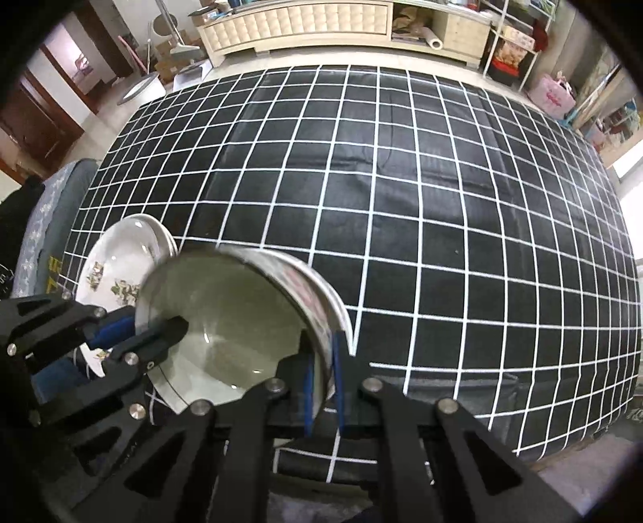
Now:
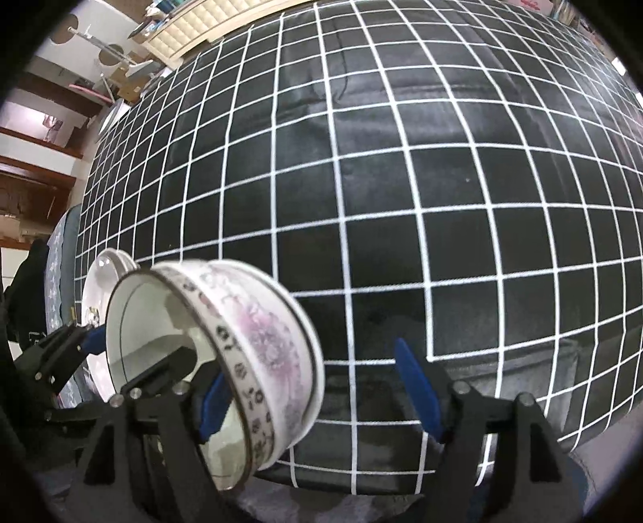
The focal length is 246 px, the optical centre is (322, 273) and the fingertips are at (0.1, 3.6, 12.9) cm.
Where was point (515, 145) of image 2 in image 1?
[495, 234]
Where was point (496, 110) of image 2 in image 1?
[490, 205]
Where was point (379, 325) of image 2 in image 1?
[375, 336]
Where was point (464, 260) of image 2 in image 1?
[443, 305]
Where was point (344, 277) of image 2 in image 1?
[359, 298]
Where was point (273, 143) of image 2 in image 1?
[324, 184]
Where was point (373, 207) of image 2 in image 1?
[390, 254]
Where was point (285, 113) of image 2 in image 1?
[339, 163]
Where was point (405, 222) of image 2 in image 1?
[409, 270]
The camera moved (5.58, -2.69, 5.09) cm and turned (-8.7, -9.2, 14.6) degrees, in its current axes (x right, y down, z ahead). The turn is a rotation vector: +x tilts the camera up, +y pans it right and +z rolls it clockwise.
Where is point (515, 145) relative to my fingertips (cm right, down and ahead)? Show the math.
Same point in image 1: (495, 234)
Lens distortion: too large to triangulate
Estimated depth: about 13.1 cm
Right of the camera: about 15.5 cm
Down from the camera: about -10.2 cm
From the fingertips = (right, down, depth) - fingertips = (15.5, -10.2, 13.1) - (0.1, 3.6, 12.9) = (15.4, -13.8, 0.2) cm
Between the fingers? no
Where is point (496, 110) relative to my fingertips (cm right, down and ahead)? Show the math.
Same point in image 1: (490, 205)
Lens distortion: too large to triangulate
Estimated depth: about 13.5 cm
Right of the camera: about 15.0 cm
Down from the camera: about -14.0 cm
From the fingertips = (right, down, depth) - fingertips = (15.0, -14.0, 13.5) - (0.1, 3.6, 12.9) = (14.9, -17.6, 0.6) cm
Between the fingers? no
